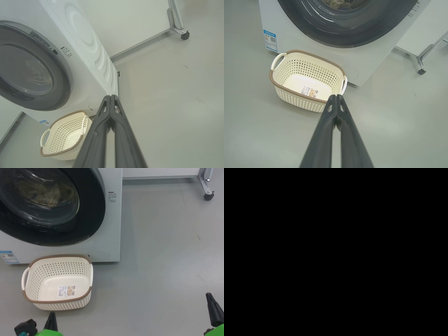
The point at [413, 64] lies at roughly 114.0 cm from the camera.
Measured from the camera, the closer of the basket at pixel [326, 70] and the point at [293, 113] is the point at [293, 113].
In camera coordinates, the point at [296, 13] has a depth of 40.8 cm.
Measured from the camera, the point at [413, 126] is 64.8 cm away.
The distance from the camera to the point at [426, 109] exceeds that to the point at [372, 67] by 23.2 cm.
